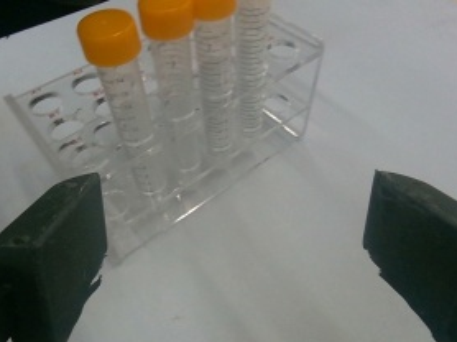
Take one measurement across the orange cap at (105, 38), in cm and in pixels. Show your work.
True size ~ 1.8 cm
Endpoints: (83, 46), (134, 30)
Size in the image = sqrt((134 - 83)**2 + (46 - 30)**2) = 53 px
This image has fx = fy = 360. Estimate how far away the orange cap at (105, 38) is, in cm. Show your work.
Depth = focal length * true size / size in the image = 360 * 1.8 / 53 = 12.2 cm
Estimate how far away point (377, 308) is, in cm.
18.1
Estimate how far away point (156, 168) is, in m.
0.179
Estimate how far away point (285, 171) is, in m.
0.235
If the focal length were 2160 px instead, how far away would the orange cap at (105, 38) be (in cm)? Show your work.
Depth = focal length * true size / size in the image = 2160 * 1.8 / 53 = 73.4 cm
